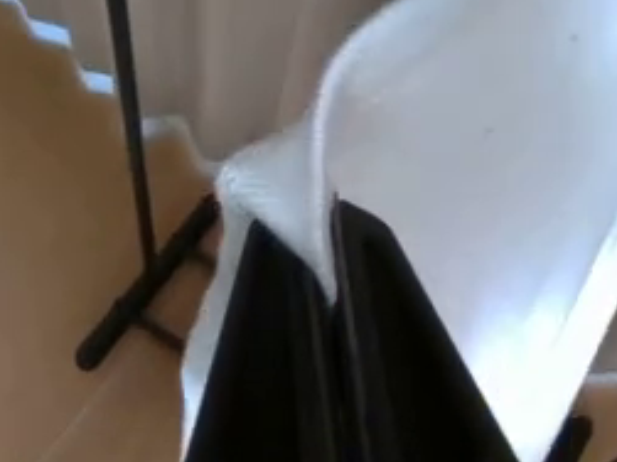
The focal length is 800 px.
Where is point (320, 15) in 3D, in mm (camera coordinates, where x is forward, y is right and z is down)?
(1071, 15, -283)

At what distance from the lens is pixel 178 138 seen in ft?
5.29

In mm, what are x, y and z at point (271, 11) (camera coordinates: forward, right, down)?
(1150, -53, -312)

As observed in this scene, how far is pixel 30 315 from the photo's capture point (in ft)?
4.56

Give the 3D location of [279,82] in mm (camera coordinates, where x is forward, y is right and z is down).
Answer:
(1264, -47, -232)

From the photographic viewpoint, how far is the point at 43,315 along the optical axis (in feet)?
4.57

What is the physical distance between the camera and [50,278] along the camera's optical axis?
1.43m

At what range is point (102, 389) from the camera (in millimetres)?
1332

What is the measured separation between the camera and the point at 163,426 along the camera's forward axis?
1311 mm

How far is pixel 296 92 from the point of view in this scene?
121.5cm

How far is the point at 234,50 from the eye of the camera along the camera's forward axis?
1.25 meters

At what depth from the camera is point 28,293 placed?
1.41 metres
